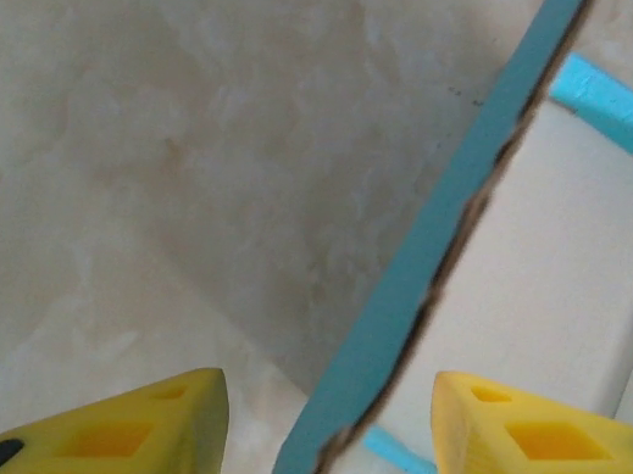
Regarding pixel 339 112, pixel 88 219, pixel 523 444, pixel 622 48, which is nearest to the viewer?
pixel 523 444

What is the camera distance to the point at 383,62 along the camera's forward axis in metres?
0.24

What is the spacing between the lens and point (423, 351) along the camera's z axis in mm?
219

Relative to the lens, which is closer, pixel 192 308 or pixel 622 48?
pixel 192 308

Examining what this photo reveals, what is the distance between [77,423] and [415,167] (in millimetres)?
191

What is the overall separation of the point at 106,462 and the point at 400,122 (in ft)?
0.67

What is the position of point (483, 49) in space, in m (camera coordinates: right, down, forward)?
(0.089, -0.100, 0.249)

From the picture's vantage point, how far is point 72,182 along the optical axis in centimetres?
20.7

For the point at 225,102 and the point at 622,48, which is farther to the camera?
the point at 622,48

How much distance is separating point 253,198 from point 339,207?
1.58 inches

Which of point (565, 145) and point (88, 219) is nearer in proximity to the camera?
point (88, 219)

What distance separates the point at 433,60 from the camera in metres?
0.24

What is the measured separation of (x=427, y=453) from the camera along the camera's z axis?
0.21m

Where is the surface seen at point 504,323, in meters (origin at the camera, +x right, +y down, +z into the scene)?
(0.089, 0.041, 0.227)

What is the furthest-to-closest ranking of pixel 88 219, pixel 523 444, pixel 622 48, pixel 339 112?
1. pixel 622 48
2. pixel 339 112
3. pixel 88 219
4. pixel 523 444

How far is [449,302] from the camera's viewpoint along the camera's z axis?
0.735ft

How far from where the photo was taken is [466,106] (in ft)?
0.79

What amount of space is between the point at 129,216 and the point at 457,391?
16.9cm

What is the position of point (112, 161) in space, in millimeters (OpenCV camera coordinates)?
(-89, -33, 210)

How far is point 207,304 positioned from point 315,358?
5.2cm

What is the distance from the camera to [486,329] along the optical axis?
0.737ft

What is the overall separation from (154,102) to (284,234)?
85 millimetres

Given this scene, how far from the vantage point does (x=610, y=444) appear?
0.210 ft
